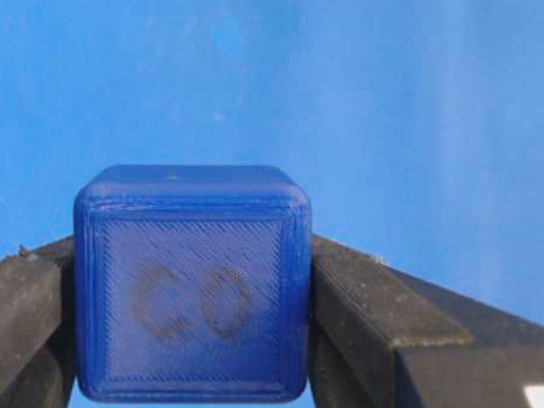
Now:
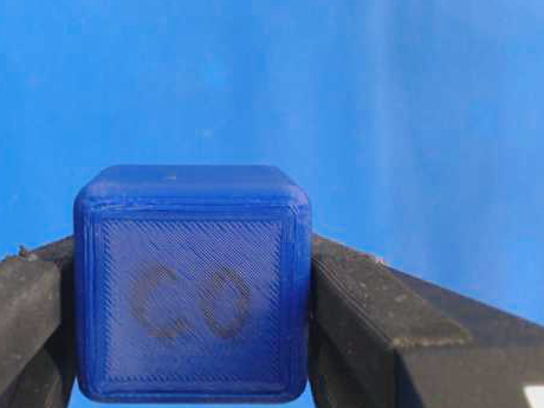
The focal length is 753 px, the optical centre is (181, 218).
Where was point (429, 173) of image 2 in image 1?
[519, 166]
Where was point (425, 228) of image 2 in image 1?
[508, 239]
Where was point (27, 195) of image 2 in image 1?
out of view
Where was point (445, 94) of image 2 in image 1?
out of view
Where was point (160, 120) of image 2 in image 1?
[159, 91]
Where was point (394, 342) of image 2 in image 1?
on the gripper
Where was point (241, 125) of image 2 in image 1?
[270, 100]
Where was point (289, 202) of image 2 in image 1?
moved
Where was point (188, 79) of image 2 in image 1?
[198, 36]
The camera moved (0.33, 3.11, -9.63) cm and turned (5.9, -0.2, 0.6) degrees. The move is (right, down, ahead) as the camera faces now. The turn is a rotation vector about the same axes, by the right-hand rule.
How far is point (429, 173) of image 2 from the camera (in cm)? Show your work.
Same point in image 1: (519, 166)
Lens distortion: small
With the camera's turn undone = (519, 166) rotated by (-5.9, 0.2, -0.6) degrees = (521, 240)
Disparity in x = 521 - 429 = 92 px
Pixels from centre = 521 - 181 = 340 px
Depth = (focal length * move right - pixels from centre * move ahead) / disparity = (753 * 0.33 - 340 * (-9.63)) / 92 = (248.49 - (-3274.2)) / 92 = 3522.69 / 92 = 38.3 cm
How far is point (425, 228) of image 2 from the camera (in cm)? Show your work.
Same point in image 1: (508, 239)
Lens distortion: small
With the camera's turn undone = (508, 239) rotated by (-5.9, 0.2, -0.6) degrees = (514, 314)
Disparity in x = 514 - 425 = 89 px
Pixels from centre = 514 - 181 = 333 px
Depth = (focal length * move right - pixels from centre * move ahead) / disparity = (753 * 0.33 - 333 * (-9.63)) / 89 = (248.49 - (-3206.79)) / 89 = 3455.28 / 89 = 38.8 cm
